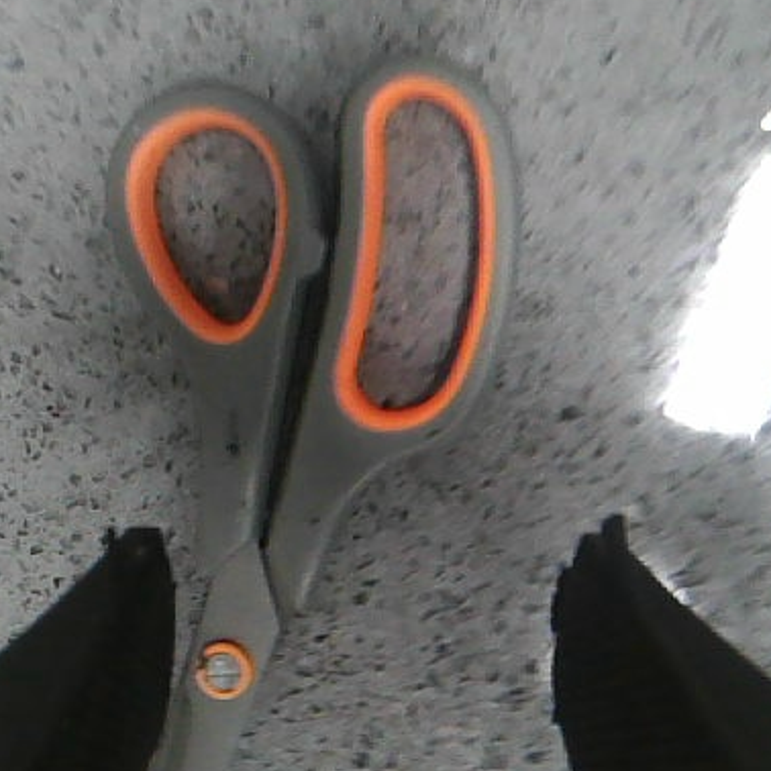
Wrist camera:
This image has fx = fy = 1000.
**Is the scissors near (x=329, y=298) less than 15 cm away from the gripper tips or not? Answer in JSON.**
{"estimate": true}

